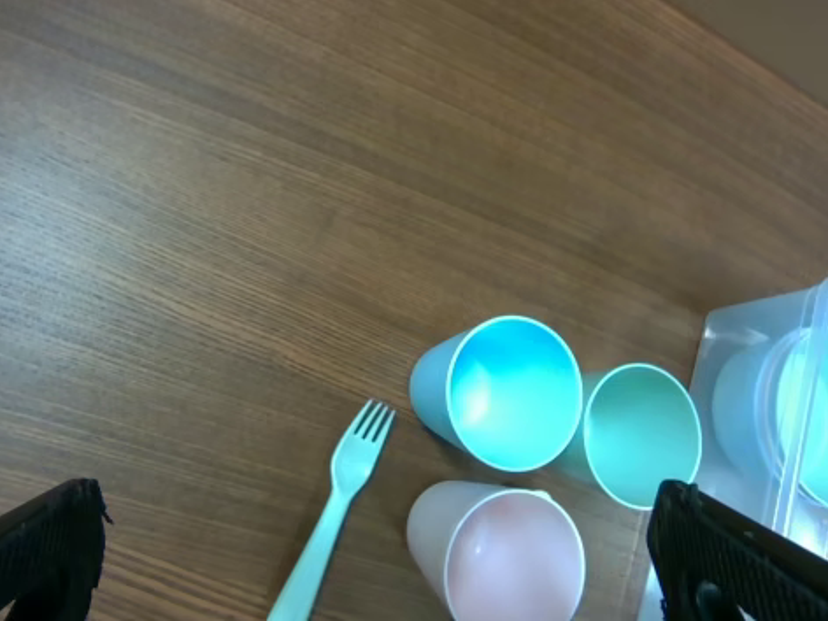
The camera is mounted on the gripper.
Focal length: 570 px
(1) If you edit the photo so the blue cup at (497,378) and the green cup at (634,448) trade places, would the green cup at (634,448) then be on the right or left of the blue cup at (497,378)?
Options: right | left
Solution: left
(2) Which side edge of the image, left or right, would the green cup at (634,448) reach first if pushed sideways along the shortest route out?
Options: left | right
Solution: right
